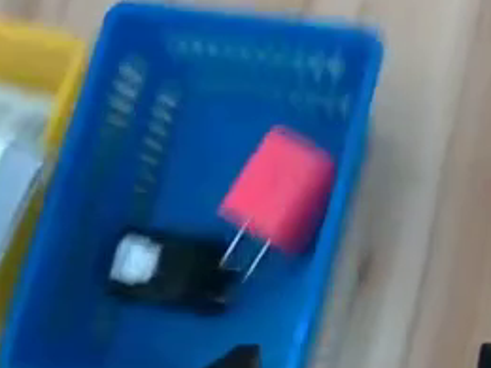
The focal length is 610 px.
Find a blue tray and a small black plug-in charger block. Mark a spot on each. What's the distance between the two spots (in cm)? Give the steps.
Blue tray: at (204, 78), depth ≈ 26.3 cm
Small black plug-in charger block: at (167, 270), depth ≈ 23.3 cm
Gap in the image plane ≈ 8.3 cm
Depth gap = 26.3 - 23.3 = 3.0 cm
Straight-line distance = √(gap in the image plane² + depth gap²) = √(8.3² + 3.0²) = 8.8 cm
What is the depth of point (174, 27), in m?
0.232
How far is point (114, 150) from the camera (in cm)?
24.5
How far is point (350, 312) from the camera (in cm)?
25.0
